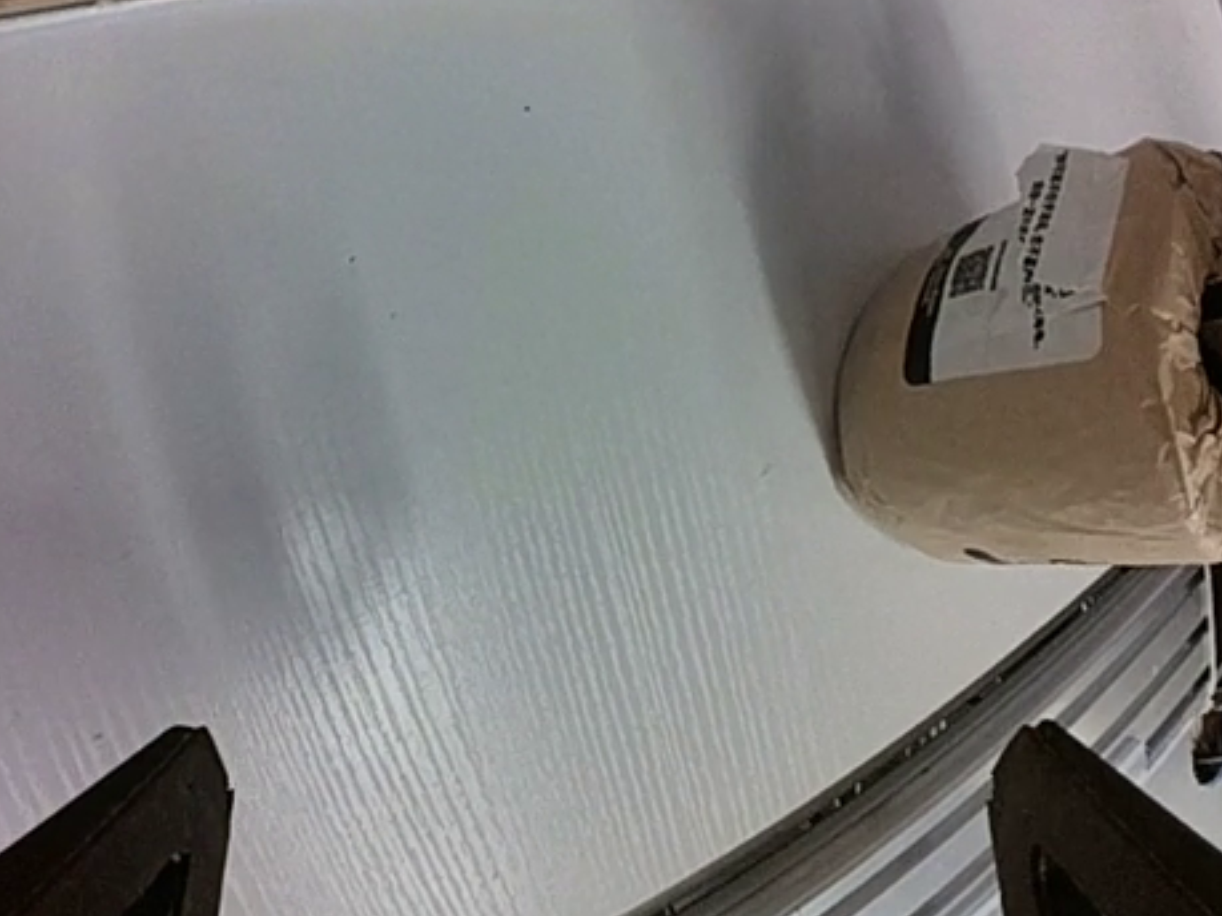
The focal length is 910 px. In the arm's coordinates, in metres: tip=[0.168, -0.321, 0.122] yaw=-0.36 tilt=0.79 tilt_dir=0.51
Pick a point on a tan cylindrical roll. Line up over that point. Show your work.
Tan cylindrical roll: pixel (1031, 414)
Where the gripper would land: (329, 615)
Offset right in the image ≈ 0.150 m
Offset up in the image ≈ 0.046 m
Image right, in the arm's axes = (cos(yaw), sin(yaw)) = (cos(-0.36), sin(-0.36)) = (0.936, -0.352)
Image up, in the arm's axes = (-sin(yaw), cos(yaw)) = (0.352, 0.936)
Move = offset right * image right + offset up * image up = 0.150 * (0.936, -0.352) + 0.046 * (0.352, 0.936) = (0.157, -0.010) m
Target = tip + move = (0.168, -0.321) + (0.157, -0.010) = (0.325, -0.331) m
Length of the move = sqrt(0.157^2 + (-0.010)^2) = 0.157 m
Lined up to begin with (within 0.02 m)? 0.157 >= 0.02, so no
